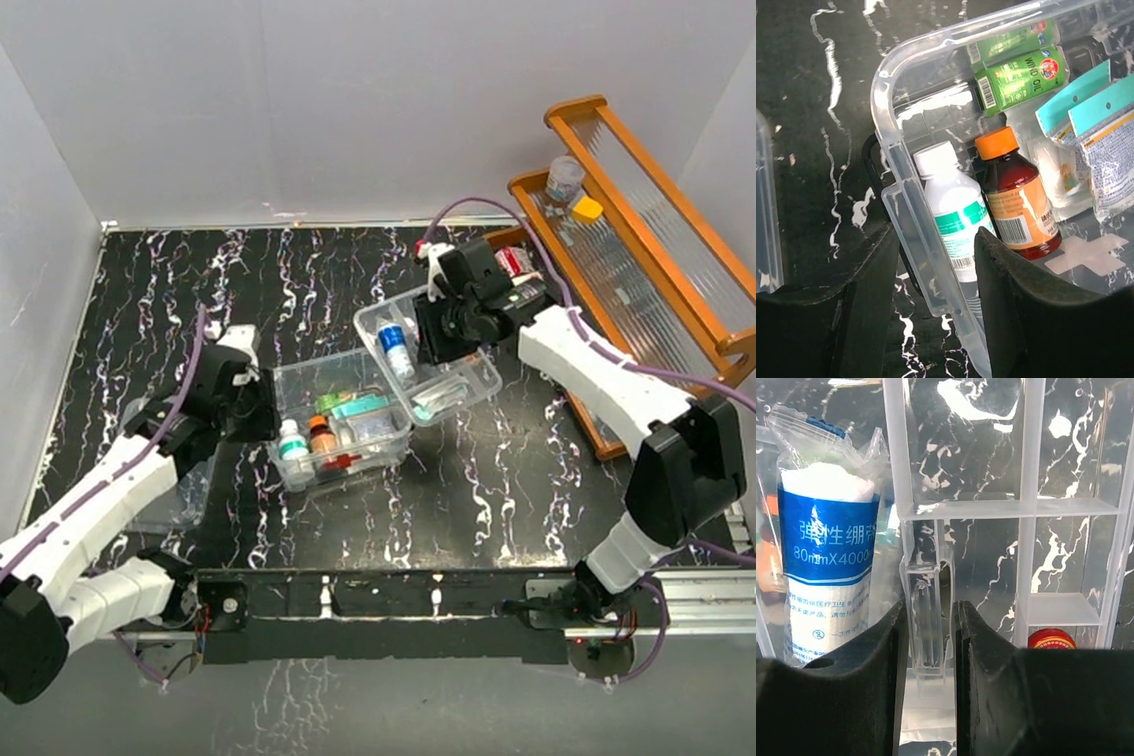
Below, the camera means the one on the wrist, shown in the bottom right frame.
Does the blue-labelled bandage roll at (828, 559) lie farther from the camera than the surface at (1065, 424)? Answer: No
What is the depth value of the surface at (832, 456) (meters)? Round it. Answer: Estimated at 0.11 m.
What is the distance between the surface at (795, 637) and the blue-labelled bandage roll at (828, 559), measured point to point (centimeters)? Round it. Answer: ~4 cm
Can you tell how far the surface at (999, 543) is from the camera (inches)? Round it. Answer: 11 in from the camera.
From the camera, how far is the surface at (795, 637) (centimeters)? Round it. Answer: Somewhere near 13 cm.
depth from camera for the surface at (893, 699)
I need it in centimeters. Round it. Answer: The surface at (893, 699) sits about 9 cm away.
